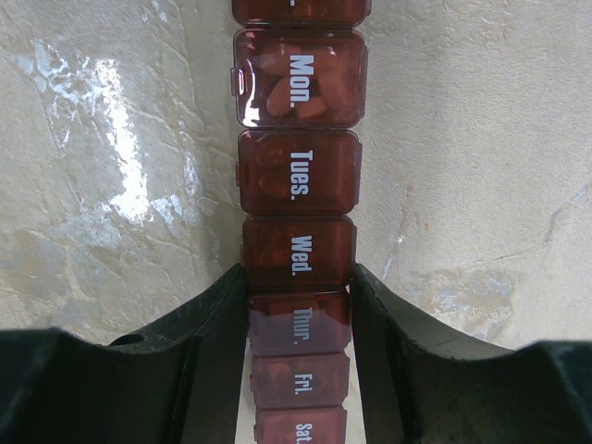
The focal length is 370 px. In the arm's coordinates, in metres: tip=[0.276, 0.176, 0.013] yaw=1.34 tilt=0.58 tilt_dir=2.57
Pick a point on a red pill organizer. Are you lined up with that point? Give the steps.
Red pill organizer: pixel (297, 78)
Going straight down, the gripper lands at: (299, 271)
Offset right in the picture ≈ -0.005 m
Offset up in the picture ≈ 0.072 m
Picture right, in the arm's axes = (cos(yaw), sin(yaw)) = (cos(1.34), sin(1.34)) = (0.229, 0.973)
Picture up, in the arm's axes = (-sin(yaw), cos(yaw)) = (-0.973, 0.229)
Move = offset right × picture right + offset up × picture up = -0.005 × (0.229, 0.973) + 0.072 × (-0.973, 0.229) = (-0.071, 0.012) m
New position = tip + move = (0.276, 0.176) + (-0.071, 0.012) = (0.205, 0.188) m
Length of the move = √((-0.071)² + 0.012²) = 0.072 m
Lined up (within 0.02 m)? 0.072 ≥ 0.02, so no
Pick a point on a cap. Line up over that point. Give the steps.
Cap: pixel (292, 253)
Going straight down, the gripper lands at: (299, 271)
Offset right in the picture ≈ -0.006 m
Offset up in the picture ≈ 0.016 m
Picture right, in the arm's axes = (cos(yaw), sin(yaw)) = (cos(1.34), sin(1.34)) = (0.229, 0.973)
Picture up, in the arm's axes = (-sin(yaw), cos(yaw)) = (-0.973, 0.229)
Move = offset right × picture right + offset up × picture up = -0.006 × (0.229, 0.973) + 0.016 × (-0.973, 0.229) = (-0.017, -0.002) m
New position = tip + move = (0.276, 0.176) + (-0.017, -0.002) = (0.259, 0.174) m
Length of the move = √((-0.017)² + (-0.002)²) = 0.017 m
Lined up to begin with (within 0.02 m)? 0.017 < 0.02, so yes
